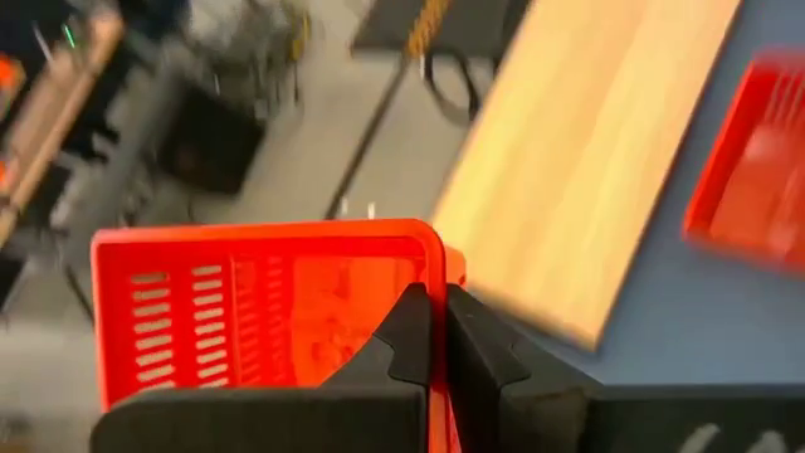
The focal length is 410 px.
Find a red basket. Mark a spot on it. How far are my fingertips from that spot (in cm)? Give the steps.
Where the fingertips would meet: at (443, 302), depth ≈ 11.0 cm
Red basket: at (745, 219), depth ≈ 33.3 cm
Ahead = object depth − fingertip depth = 33.3 − 11.0 = 22.3 cm
Right of the fingertips ≈ 27.0 cm
Down from the fingertips ≈ -2.8 cm
Distance = √(ahead² + right² + down²) = √(22.3² + 27.0² + (-2.8)²) = 35.1 cm
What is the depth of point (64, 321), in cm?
299.1
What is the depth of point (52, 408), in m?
2.629
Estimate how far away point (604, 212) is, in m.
0.358
